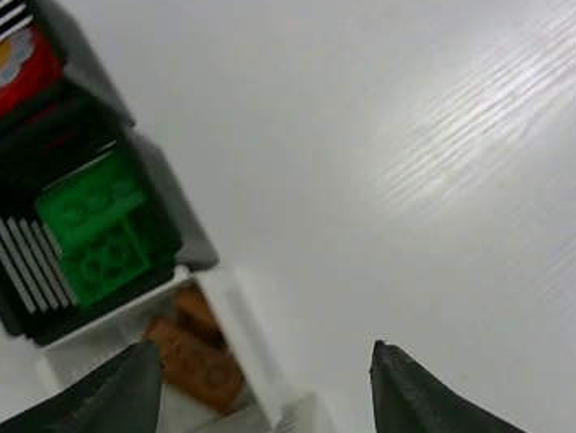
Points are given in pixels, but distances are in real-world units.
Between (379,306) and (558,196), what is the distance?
0.386 ft

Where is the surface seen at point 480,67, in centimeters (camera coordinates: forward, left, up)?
(36.7, -10.8, 8.3)

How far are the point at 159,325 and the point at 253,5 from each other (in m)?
0.190

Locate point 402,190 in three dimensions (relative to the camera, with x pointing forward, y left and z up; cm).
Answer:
(36.5, -6.5, 1.4)

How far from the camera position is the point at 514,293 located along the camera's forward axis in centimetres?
35.8

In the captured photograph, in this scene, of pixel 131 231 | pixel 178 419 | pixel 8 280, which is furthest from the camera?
pixel 178 419

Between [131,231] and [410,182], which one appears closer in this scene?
[131,231]

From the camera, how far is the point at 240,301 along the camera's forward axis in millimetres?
346

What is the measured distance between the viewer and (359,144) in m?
0.368

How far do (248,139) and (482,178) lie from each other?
0.439ft

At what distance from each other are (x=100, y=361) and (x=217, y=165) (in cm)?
12.8

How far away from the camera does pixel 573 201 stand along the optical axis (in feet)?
1.177

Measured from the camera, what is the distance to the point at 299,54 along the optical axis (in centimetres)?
37.4

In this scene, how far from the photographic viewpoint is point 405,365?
0.410 feet

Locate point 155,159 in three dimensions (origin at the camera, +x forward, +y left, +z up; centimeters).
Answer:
(32.8, 6.7, 2.8)

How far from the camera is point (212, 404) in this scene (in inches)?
13.99

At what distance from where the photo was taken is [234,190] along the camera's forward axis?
37.1 cm

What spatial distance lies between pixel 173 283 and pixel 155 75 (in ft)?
0.526

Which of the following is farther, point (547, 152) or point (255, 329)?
point (547, 152)

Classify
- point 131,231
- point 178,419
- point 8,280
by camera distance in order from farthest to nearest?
point 178,419
point 131,231
point 8,280

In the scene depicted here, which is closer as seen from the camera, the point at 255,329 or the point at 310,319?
the point at 255,329

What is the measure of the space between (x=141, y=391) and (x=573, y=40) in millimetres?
329

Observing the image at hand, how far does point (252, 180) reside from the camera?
1.217 feet
